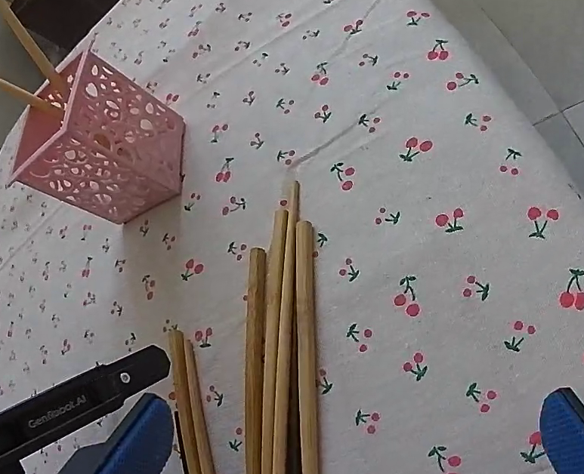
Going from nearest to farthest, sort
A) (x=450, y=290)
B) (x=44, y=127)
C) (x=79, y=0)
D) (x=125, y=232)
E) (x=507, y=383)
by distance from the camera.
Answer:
(x=507, y=383) → (x=450, y=290) → (x=44, y=127) → (x=125, y=232) → (x=79, y=0)

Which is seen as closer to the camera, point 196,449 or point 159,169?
point 196,449

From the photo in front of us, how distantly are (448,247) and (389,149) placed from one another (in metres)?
0.065

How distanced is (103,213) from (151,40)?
0.625 ft

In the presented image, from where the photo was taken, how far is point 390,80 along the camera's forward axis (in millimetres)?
254

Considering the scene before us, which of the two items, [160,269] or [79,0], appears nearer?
[160,269]

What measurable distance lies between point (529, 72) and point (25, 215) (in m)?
0.603

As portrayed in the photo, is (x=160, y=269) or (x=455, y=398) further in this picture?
(x=160, y=269)

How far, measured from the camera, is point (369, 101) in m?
0.257

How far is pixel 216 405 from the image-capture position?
246 mm

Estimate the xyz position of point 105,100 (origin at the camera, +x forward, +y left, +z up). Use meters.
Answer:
(0.271, 0.120, 0.087)

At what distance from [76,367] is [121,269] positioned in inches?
3.47

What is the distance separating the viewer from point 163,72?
373 millimetres

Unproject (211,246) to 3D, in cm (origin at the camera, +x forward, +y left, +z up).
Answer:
(28.4, 4.9, -0.5)

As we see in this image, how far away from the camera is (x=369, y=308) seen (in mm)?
217

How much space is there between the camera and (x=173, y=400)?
26.6 centimetres

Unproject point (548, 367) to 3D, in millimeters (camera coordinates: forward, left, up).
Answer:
(164, -104, -53)

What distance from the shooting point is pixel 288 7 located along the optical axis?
328 mm

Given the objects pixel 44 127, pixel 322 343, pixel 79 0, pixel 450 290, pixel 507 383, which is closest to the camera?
pixel 507 383

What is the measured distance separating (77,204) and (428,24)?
26.2cm

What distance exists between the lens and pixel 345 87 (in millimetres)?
270

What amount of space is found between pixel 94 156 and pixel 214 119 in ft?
0.313

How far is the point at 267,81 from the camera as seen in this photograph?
0.307 m
